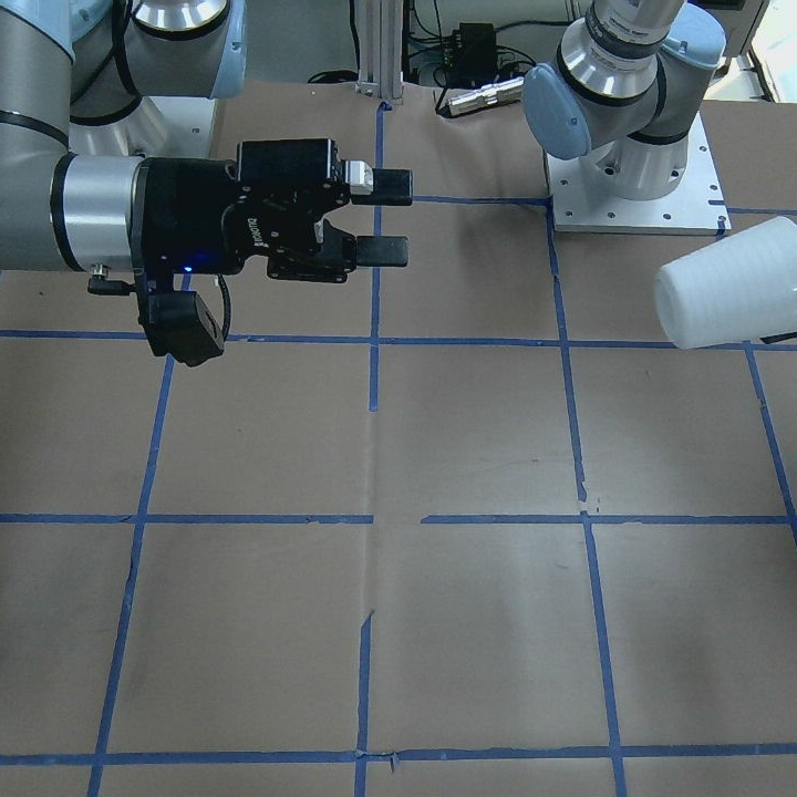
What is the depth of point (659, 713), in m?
0.766
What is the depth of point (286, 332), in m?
0.968
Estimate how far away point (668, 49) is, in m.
0.913
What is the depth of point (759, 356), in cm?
98.3
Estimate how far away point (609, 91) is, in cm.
86.5
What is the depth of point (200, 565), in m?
0.823
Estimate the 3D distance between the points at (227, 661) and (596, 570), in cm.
39.5
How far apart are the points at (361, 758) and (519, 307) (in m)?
0.568
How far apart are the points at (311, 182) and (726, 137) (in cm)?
94.8
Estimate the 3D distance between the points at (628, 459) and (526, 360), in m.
0.176
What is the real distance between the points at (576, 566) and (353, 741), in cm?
28.9
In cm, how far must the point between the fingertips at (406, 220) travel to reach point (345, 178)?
7.0
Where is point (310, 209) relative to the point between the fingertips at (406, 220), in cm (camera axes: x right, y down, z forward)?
-5.8, 0.5, -4.8
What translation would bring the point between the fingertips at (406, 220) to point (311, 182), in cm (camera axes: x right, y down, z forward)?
-5.3, -0.5, -7.4
